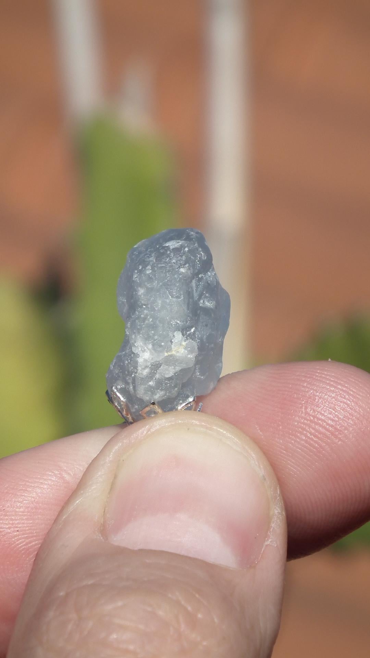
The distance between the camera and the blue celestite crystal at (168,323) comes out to 9.5cm.
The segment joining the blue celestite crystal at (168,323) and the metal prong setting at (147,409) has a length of 0.8cm.
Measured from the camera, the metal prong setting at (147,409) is 9.5cm away.
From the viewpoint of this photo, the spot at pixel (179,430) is 8.9cm away.
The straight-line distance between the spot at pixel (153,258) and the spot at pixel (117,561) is 2.9cm.
